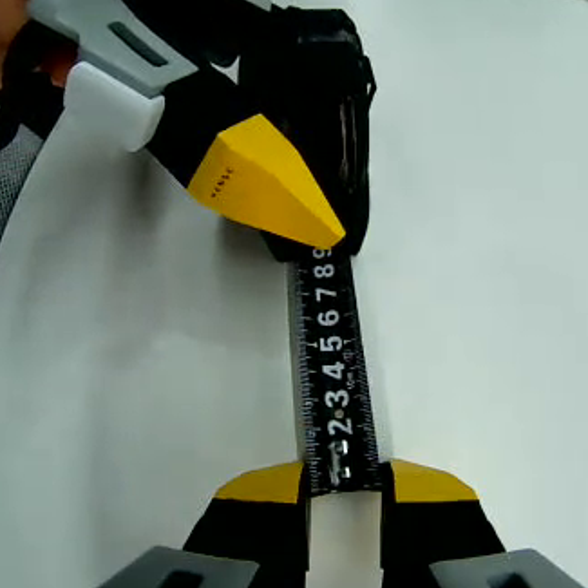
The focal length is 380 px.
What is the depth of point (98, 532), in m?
0.112
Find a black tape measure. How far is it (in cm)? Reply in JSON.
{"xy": [339, 444], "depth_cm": 10.7}
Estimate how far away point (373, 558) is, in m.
0.114
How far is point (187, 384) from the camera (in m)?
0.146
